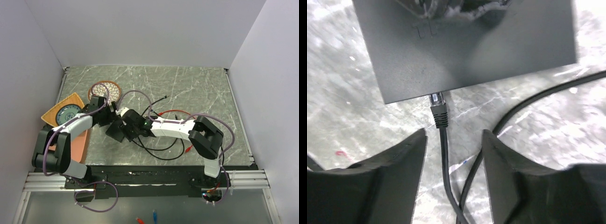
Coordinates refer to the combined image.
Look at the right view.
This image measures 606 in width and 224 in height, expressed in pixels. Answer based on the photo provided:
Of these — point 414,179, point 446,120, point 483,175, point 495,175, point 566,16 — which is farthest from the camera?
point 483,175

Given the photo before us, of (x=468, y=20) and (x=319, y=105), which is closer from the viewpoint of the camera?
(x=468, y=20)

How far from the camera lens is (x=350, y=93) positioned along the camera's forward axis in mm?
182

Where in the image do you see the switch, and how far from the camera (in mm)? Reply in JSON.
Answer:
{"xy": [466, 42], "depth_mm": 140}

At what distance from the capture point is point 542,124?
0.583ft

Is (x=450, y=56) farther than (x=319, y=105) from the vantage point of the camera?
No

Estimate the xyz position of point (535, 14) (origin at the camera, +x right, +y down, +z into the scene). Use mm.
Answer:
(55, -71, 133)

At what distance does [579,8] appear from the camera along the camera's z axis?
5.99 inches

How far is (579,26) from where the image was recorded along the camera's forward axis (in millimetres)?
155

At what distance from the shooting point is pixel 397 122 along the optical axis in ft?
0.610

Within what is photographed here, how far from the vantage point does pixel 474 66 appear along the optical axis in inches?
5.68

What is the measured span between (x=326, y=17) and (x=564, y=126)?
0.245 m

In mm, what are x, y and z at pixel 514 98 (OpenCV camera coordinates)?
(51, -12, 173)

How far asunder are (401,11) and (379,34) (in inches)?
0.99

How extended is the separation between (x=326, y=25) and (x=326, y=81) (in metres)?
0.052

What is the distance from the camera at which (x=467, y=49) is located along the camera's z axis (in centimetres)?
14.2

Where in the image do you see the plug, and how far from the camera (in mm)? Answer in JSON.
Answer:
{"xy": [438, 111], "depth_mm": 163}

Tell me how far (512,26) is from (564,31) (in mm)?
39

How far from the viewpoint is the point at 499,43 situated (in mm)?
139
